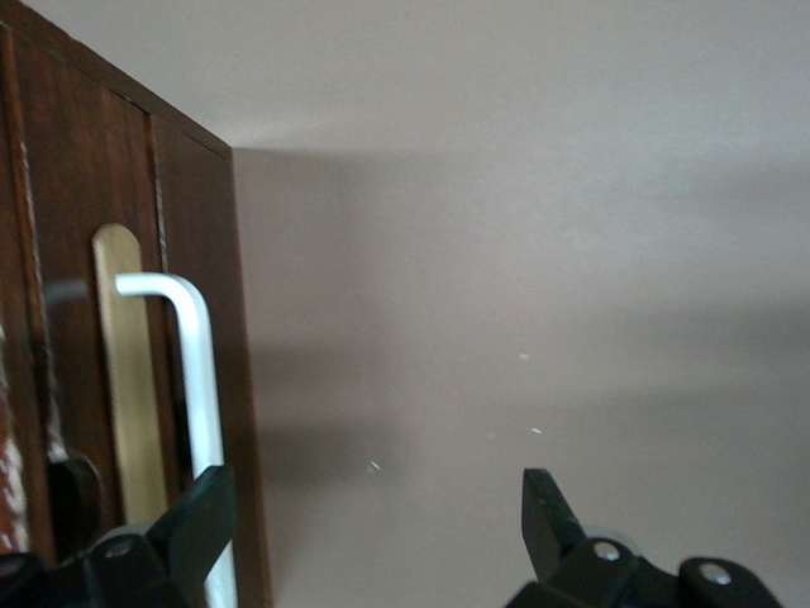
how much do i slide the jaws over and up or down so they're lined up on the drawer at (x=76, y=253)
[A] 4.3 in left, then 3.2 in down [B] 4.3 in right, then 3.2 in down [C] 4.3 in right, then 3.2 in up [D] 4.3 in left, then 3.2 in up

D

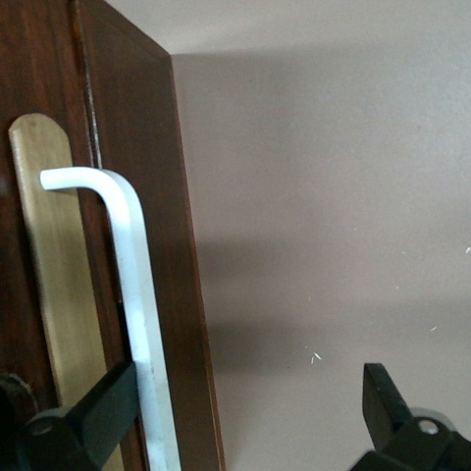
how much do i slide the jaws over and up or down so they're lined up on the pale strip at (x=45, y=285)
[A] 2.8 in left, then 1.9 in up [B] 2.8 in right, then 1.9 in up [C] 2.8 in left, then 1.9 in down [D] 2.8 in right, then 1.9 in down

A

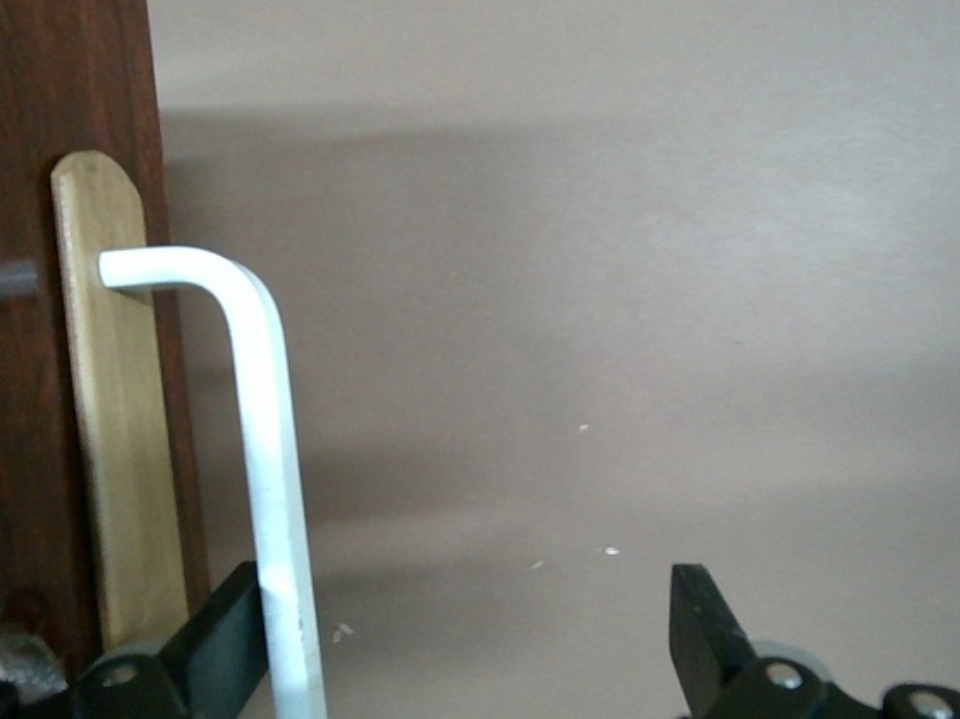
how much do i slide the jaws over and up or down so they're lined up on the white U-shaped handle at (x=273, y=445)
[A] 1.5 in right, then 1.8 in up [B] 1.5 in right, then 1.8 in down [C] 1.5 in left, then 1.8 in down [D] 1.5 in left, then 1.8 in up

D

